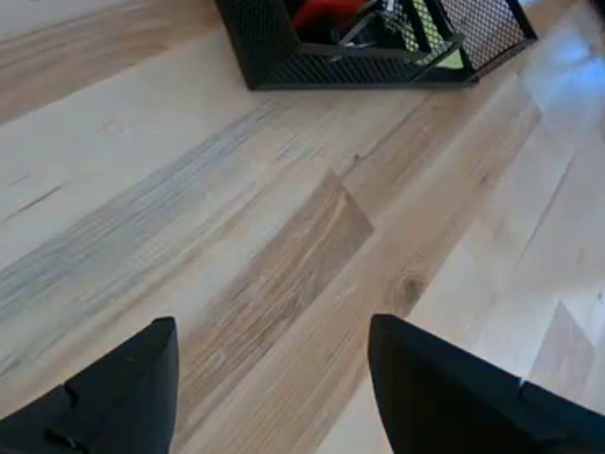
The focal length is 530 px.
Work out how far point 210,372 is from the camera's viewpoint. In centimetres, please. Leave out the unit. 19.9
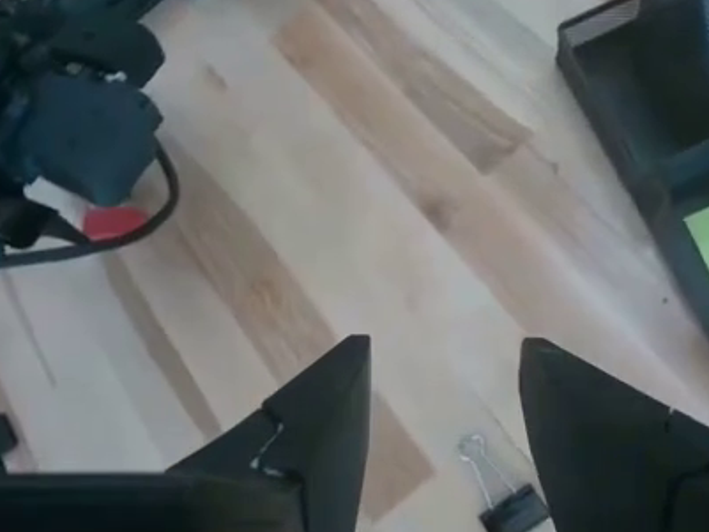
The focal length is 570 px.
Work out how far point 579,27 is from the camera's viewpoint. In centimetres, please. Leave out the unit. 32.2
